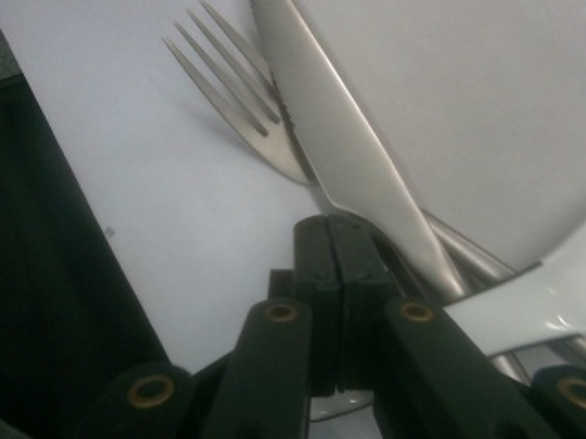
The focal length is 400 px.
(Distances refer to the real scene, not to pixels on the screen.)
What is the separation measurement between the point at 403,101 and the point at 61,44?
128 mm

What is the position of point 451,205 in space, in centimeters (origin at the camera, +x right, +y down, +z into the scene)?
(4.7, -0.4, 11.9)

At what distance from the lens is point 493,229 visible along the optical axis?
0.381 feet

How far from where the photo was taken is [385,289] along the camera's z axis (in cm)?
7.5

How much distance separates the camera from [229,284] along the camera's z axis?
0.12 meters

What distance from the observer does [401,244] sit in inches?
3.71

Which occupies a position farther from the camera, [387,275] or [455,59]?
[455,59]

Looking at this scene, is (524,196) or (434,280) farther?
(524,196)

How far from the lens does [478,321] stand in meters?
0.08

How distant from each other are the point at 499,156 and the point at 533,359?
6.2cm

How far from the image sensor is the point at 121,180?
131 millimetres

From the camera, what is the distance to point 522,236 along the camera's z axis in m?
0.12

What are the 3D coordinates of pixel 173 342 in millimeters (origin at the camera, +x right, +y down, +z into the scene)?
(-35, 36, 115)

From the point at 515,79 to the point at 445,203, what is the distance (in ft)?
0.16

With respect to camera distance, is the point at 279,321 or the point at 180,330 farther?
the point at 180,330

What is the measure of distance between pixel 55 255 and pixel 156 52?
9.3cm

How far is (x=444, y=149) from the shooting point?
124 mm
